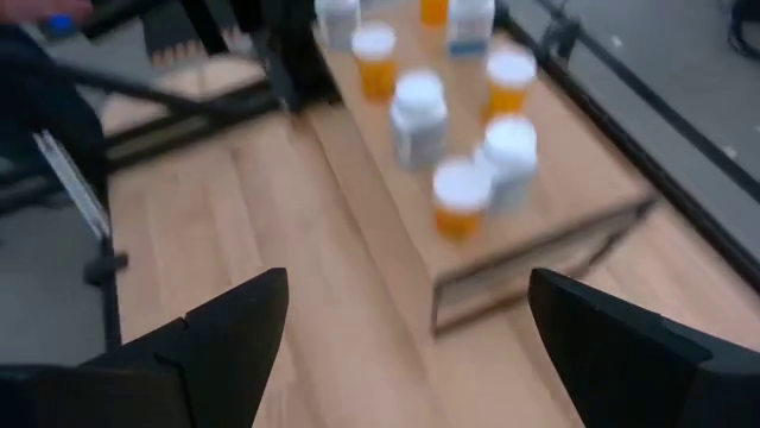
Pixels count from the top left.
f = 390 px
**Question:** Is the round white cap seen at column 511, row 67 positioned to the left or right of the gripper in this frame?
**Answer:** right

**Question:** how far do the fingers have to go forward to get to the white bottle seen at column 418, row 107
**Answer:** 9 inches

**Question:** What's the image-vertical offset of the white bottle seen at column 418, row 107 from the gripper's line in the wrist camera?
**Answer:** up: 1 inch

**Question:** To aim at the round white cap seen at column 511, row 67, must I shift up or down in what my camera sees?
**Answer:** up

